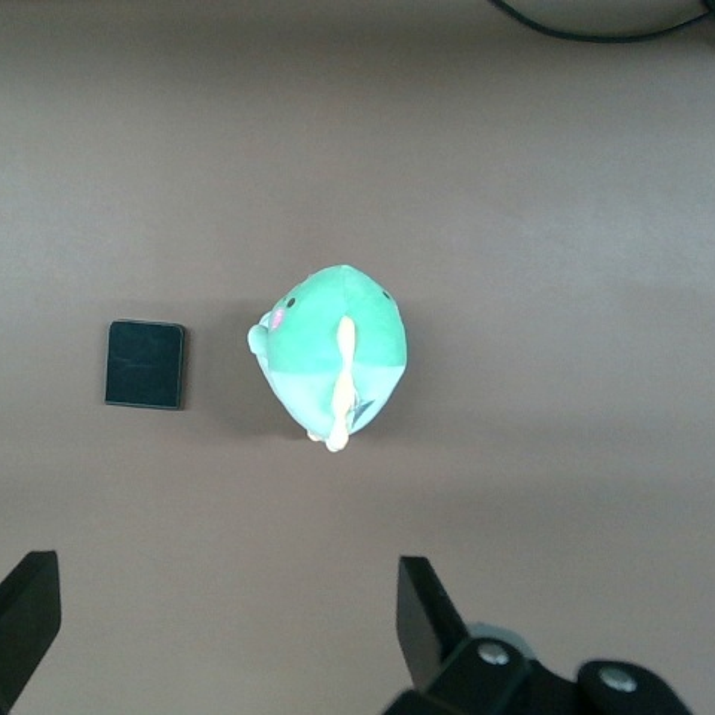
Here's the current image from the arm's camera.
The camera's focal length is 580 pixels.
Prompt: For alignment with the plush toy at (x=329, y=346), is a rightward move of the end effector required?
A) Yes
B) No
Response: A)

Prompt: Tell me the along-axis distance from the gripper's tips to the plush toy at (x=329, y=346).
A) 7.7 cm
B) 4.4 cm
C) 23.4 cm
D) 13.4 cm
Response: C)

